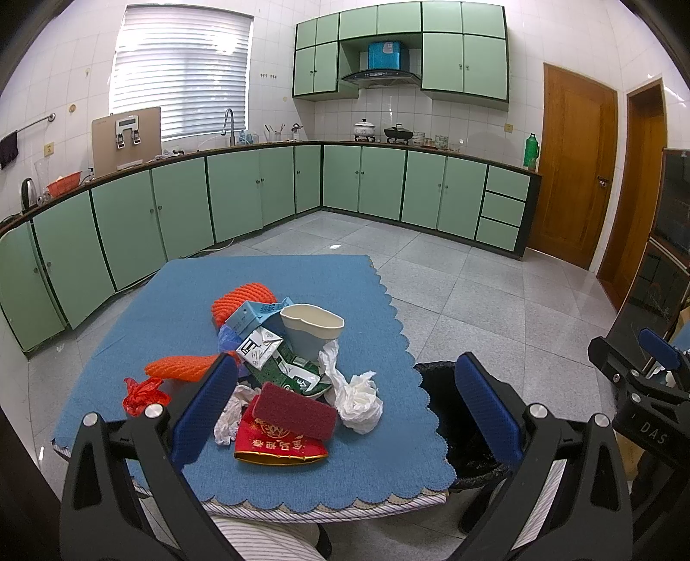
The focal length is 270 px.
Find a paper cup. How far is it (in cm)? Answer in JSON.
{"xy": [310, 330], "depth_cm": 33.4}
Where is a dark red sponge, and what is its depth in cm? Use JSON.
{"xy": [293, 416], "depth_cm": 24.4}
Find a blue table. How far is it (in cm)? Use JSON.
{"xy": [172, 302], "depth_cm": 45.7}
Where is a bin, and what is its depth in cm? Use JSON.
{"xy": [458, 423], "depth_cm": 63.1}
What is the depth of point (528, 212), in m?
1.756
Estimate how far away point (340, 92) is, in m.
2.317
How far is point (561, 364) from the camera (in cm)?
94.4
